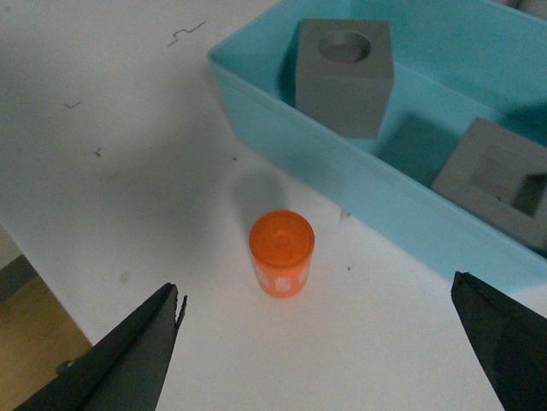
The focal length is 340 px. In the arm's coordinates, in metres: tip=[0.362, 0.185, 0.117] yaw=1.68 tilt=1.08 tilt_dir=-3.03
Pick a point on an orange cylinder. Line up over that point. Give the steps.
Orange cylinder: pixel (282, 237)
Spot straight below the gripper: (284, 371)
Offset right in the image ≈ -0.004 m
Offset up in the image ≈ 0.076 m
Image right, in the arm's axes = (cos(yaw), sin(yaw)) = (cos(1.68), sin(1.68)) = (-0.109, 0.994)
Image up, in the arm's axes = (-sin(yaw), cos(yaw)) = (-0.994, -0.109)
Move = offset right * image right + offset up * image up = -0.004 * (-0.109, 0.994) + 0.076 * (-0.994, -0.109) = (-0.075, -0.012) m
Goal = tip + move = (0.362, 0.185) + (-0.075, -0.012) = (0.287, 0.173) m
Distance to move = sqrt((-0.075)^2 + (-0.012)^2) = 0.076 m
Already lined up (within 0.02 m)? 0.076 >= 0.02, so no
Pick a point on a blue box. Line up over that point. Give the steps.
Blue box: pixel (470, 56)
Spot straight below the gripper: (284, 371)
Offset right in the image ≈ 0.205 m
Offset up in the image ≈ 0.306 m
Image right, in the arm's axes = (cos(yaw), sin(yaw)) = (cos(1.68), sin(1.68)) = (-0.109, 0.994)
Image up, in the arm's axes = (-sin(yaw), cos(yaw)) = (-0.994, -0.109)
Move = offset right * image right + offset up * image up = 0.205 * (-0.109, 0.994) + 0.306 * (-0.994, -0.109) = (-0.327, 0.170) m
Goal = tip + move = (0.362, 0.185) + (-0.327, 0.170) = (0.035, 0.355) m
Distance to move = sqrt((-0.327)^2 + 0.170^2) = 0.369 m
Already lined up (within 0.02 m)? 0.369 >= 0.02, so no
